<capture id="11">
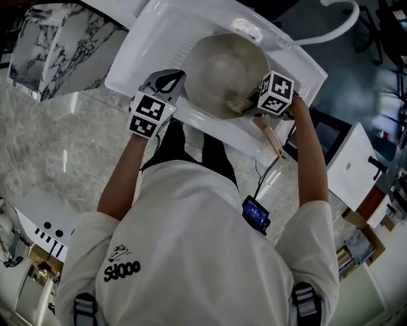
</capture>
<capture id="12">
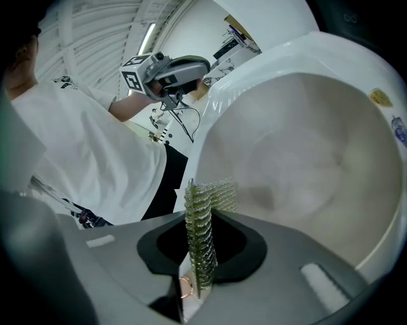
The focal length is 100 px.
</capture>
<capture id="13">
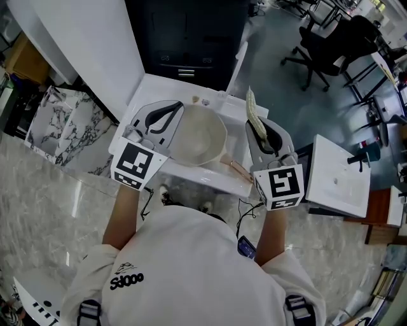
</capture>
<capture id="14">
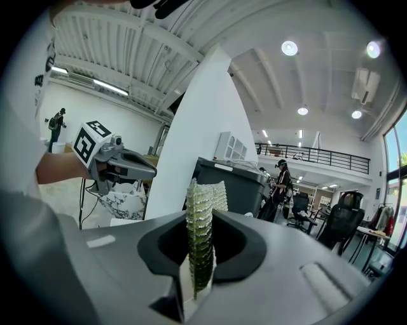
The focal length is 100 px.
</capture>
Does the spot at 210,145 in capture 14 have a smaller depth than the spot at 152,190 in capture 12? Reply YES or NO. NO
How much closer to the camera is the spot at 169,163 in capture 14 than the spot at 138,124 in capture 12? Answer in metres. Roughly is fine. 2.72
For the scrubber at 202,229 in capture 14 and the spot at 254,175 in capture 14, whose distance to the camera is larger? spot at 254,175 in capture 14
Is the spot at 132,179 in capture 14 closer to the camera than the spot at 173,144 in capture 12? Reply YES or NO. YES
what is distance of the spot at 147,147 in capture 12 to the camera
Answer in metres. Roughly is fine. 0.32
